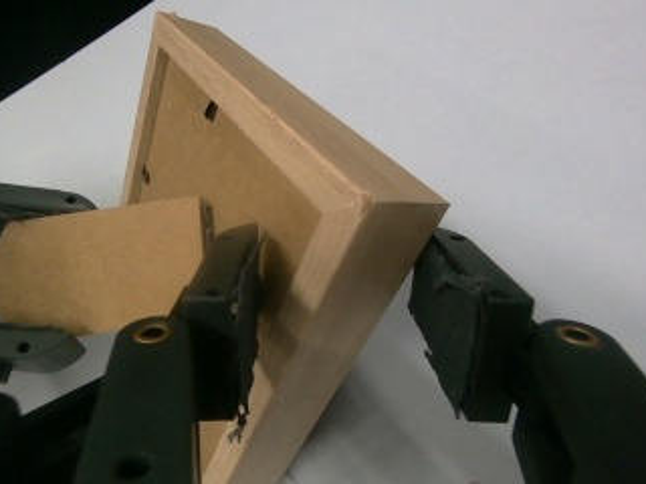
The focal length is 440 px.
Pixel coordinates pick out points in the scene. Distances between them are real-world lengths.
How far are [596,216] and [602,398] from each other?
146 millimetres

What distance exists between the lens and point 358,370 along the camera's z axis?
6.52 inches

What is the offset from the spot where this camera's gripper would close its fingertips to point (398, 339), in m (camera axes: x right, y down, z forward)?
(0.027, 0.031, 0.056)

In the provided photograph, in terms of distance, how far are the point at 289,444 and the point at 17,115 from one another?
39.5 centimetres

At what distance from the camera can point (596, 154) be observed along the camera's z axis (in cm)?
19.5

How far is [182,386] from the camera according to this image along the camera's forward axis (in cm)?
5.5

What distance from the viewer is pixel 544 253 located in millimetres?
175

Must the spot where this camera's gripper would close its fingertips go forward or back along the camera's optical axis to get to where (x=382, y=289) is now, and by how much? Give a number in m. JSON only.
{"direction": "back", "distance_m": 0.025}

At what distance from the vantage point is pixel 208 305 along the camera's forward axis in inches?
2.68

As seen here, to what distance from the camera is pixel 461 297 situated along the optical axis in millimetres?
76

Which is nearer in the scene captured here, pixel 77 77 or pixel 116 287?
pixel 116 287

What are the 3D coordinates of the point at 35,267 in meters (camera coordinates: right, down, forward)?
(-0.093, 0.008, 0.135)

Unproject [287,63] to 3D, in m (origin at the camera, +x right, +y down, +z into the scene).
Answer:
(-0.025, -0.123, 0.300)

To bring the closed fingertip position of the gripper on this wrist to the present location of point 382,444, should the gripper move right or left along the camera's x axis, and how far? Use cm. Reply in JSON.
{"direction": "right", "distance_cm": 1.9}

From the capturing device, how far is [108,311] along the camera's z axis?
0.424 ft

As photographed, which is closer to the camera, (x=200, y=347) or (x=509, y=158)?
(x=200, y=347)

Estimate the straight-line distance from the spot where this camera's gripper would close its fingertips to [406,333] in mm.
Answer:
70

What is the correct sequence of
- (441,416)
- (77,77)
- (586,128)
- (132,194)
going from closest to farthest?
(441,416) → (132,194) → (586,128) → (77,77)

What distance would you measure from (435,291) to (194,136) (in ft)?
0.286

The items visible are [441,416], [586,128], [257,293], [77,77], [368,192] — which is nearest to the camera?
[368,192]

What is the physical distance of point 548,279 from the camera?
0.169m

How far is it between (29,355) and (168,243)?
0.159ft

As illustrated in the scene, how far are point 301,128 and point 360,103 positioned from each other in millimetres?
182

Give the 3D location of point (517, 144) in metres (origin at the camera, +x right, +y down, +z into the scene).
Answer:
(0.090, -0.045, 0.209)

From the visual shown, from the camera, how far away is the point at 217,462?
0.119 meters

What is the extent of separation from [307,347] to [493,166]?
156 mm

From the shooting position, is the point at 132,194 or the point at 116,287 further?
the point at 132,194
